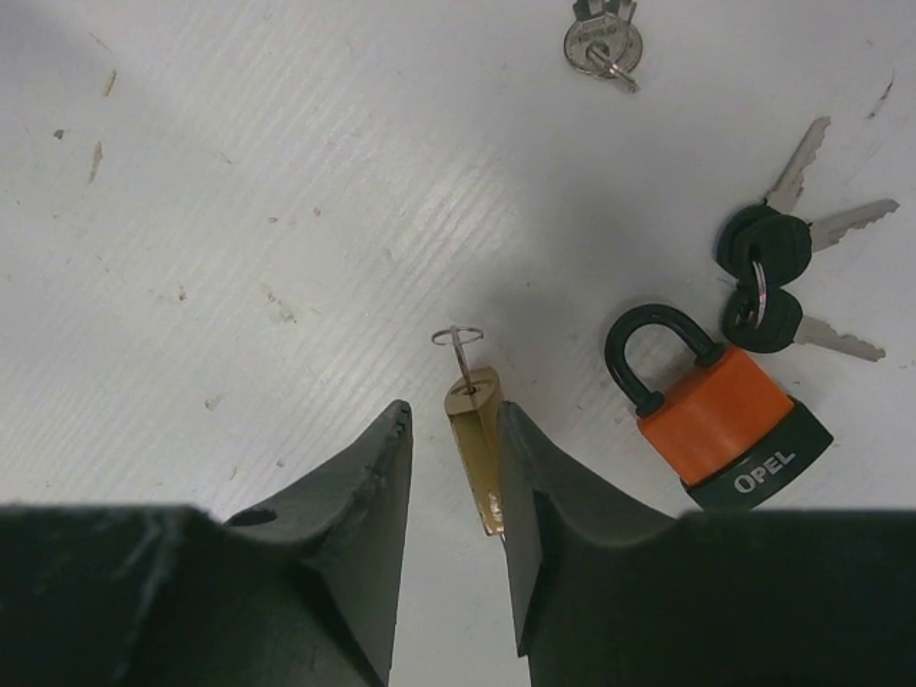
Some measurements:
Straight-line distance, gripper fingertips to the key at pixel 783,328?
Something like 0.113m.
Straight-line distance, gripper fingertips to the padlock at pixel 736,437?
Something like 0.092m.
